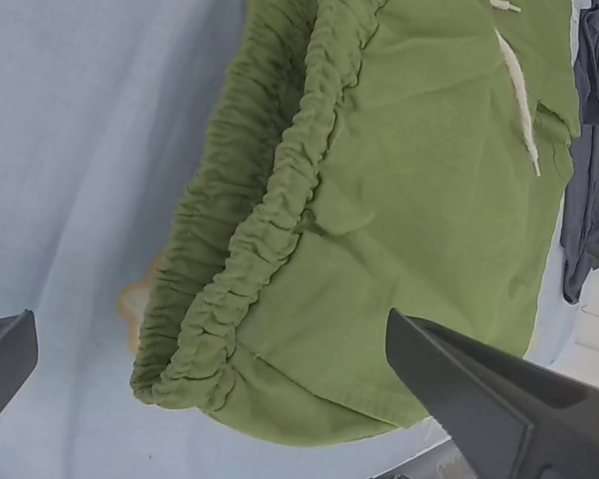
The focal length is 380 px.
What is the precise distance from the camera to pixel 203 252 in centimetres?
11.6

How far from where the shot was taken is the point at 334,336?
15.6 cm

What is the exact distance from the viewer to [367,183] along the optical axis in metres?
0.147

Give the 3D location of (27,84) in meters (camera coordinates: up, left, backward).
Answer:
(0.038, 0.071, -0.078)

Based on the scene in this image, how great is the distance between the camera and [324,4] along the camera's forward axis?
0.108 metres

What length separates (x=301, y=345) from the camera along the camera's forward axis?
0.148m

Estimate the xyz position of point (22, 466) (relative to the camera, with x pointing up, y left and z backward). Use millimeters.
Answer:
(-86, 88, -107)

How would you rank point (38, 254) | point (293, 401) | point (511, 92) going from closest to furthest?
point (38, 254)
point (293, 401)
point (511, 92)

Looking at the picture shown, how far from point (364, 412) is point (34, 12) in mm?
198

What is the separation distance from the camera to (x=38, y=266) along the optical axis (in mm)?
95

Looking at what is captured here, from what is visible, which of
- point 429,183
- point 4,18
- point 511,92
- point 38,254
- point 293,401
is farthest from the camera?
point 511,92

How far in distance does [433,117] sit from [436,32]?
35 mm

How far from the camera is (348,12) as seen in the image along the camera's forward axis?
0.112m

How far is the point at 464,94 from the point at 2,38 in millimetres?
180

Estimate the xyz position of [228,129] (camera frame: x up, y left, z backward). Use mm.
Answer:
(33, 21, -113)

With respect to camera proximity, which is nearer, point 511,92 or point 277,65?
point 277,65

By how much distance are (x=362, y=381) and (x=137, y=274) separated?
108 mm

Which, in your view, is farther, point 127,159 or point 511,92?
point 511,92

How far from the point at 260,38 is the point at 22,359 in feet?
0.378

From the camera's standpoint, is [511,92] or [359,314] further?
[511,92]

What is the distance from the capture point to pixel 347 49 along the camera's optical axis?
0.117 metres

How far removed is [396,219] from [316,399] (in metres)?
0.081

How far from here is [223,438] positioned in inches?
6.77
